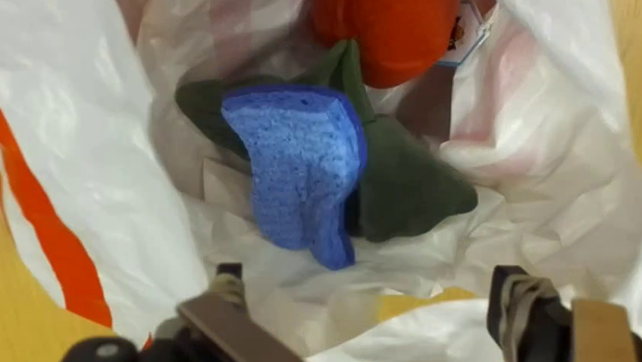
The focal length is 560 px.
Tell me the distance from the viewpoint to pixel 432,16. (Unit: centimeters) Depth: 26.1 cm.
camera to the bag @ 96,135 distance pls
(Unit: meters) I'd say 0.156 m.
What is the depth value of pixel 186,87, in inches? Estimated at 12.3 in.
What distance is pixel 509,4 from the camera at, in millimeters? Maybe 244 mm.
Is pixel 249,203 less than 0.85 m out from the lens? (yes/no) yes
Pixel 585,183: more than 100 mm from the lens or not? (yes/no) yes
